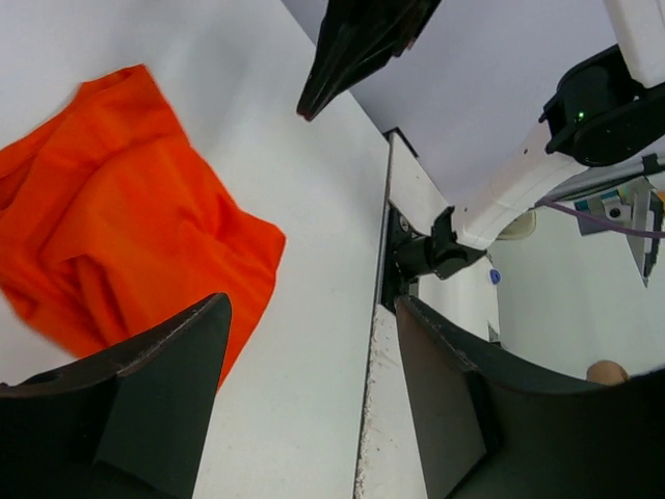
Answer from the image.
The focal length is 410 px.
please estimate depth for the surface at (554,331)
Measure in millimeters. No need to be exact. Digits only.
2319

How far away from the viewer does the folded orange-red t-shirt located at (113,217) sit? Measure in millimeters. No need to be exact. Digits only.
269

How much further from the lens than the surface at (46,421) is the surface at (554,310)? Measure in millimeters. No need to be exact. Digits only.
2332

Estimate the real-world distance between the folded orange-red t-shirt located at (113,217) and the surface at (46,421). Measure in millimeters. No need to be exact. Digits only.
245

